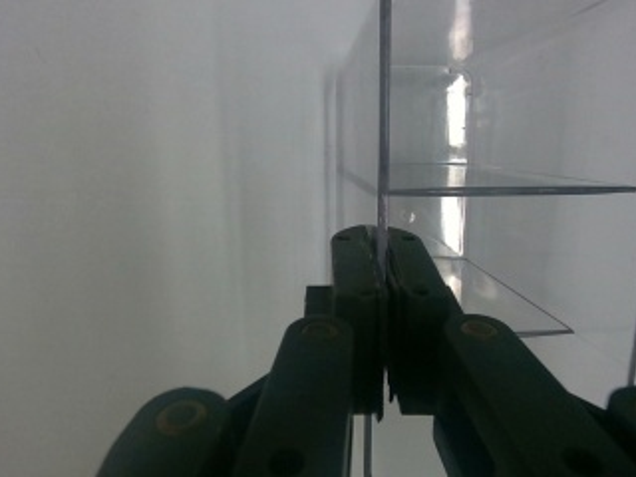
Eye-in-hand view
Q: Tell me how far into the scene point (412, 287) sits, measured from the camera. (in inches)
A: 3.2 inches
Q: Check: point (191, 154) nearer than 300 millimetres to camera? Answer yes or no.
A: yes
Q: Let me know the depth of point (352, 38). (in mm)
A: 181 millimetres
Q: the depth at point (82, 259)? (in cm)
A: 19.5 centimetres
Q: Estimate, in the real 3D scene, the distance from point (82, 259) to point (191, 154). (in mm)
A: 68 millimetres
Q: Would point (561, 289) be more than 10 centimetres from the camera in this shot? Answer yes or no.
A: yes
